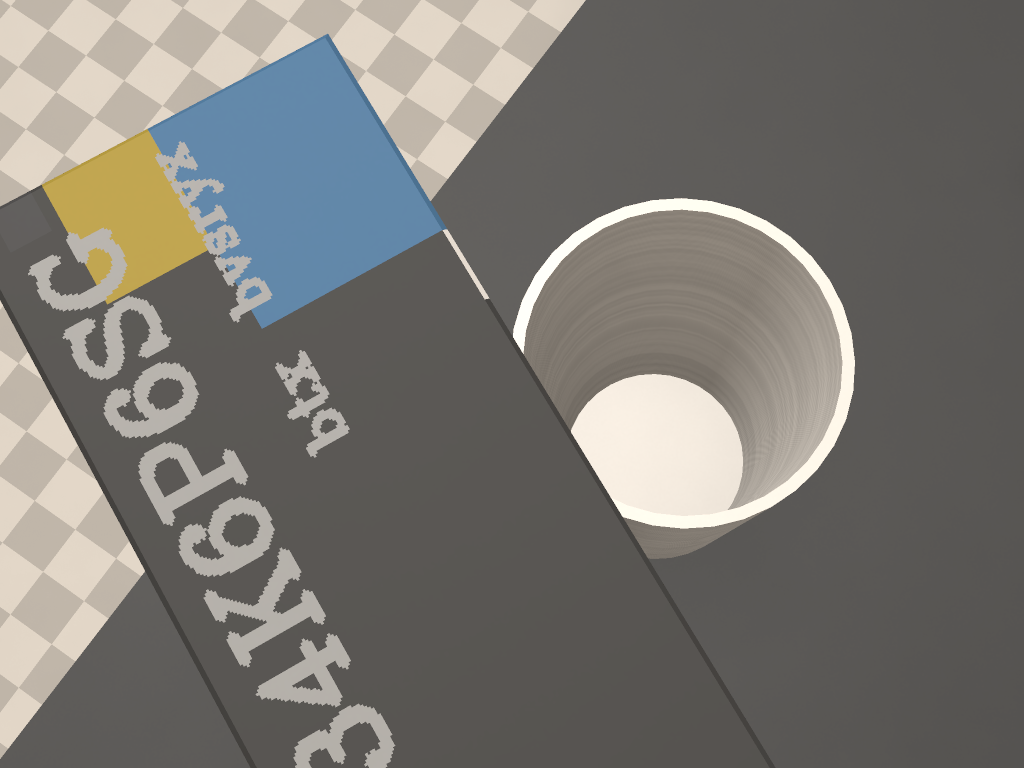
Between pixel [323, 729] and the cup at [690, 364], which is further from where the shot was taken?
Answer:
cup at [690, 364]
What depth does the camera see pixel [228, 269] at? Answer in cm.
Answer:
27.0
What's the depth of pixel [282, 74] in this frame? Answer in cm.
Answer:
27.8
What's the camera's distance to pixel [548, 739]? Answer in cm.
Answer:
25.2
Range to pixel [213, 408]? Answer in cm.
Answer:
26.4
